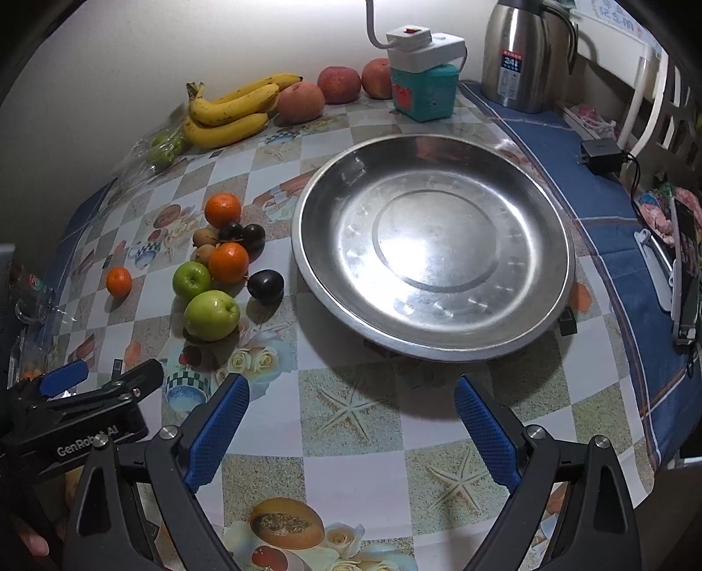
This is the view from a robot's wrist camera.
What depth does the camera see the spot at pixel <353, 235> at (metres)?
0.231 metres, roughly.
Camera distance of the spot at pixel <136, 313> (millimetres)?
234 millimetres from the camera.
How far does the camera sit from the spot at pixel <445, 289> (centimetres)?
19.8 centimetres from the camera.
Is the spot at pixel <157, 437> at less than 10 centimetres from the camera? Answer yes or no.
yes
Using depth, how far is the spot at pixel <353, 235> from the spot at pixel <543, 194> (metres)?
Looks like 0.188 metres.
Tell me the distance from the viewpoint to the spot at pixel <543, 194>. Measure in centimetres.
Roughly 18.9 centimetres from the viewpoint.
